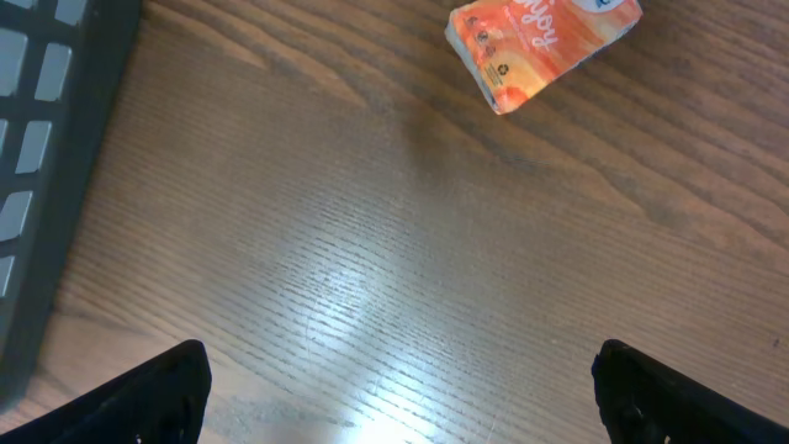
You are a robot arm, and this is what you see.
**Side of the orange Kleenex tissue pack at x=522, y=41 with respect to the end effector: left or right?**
right

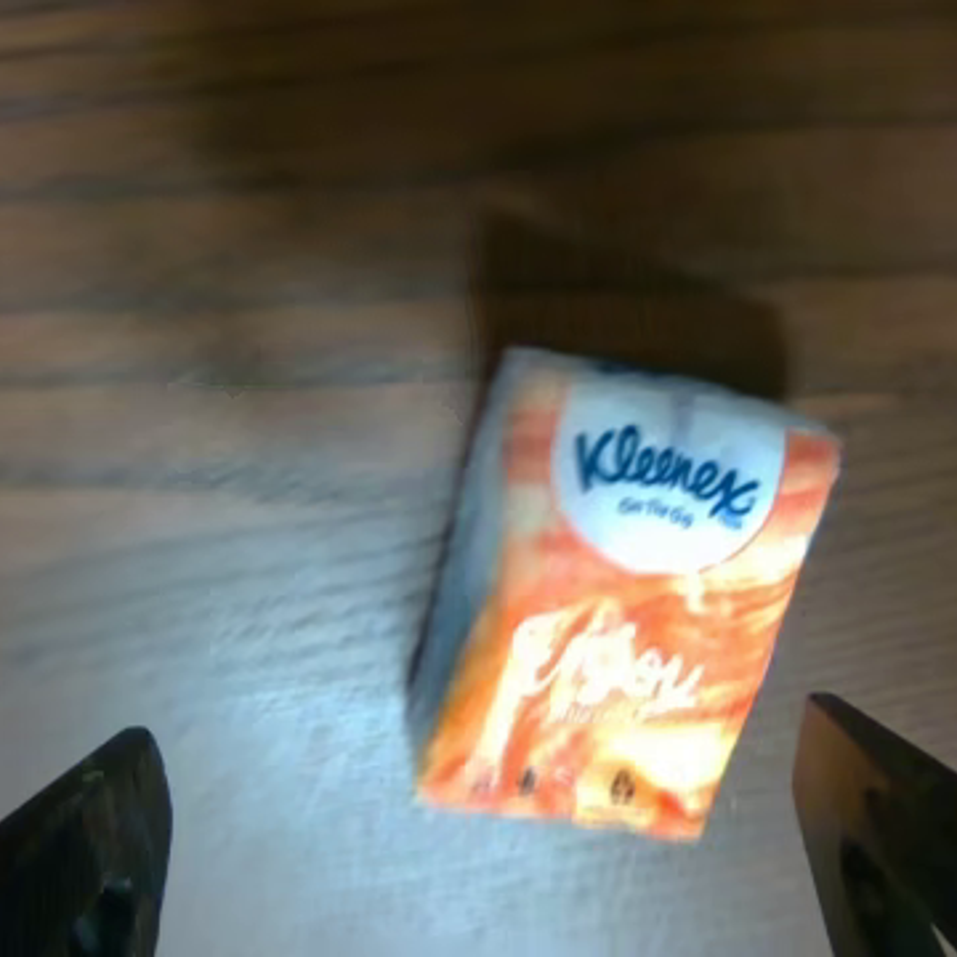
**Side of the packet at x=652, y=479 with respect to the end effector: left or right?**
right

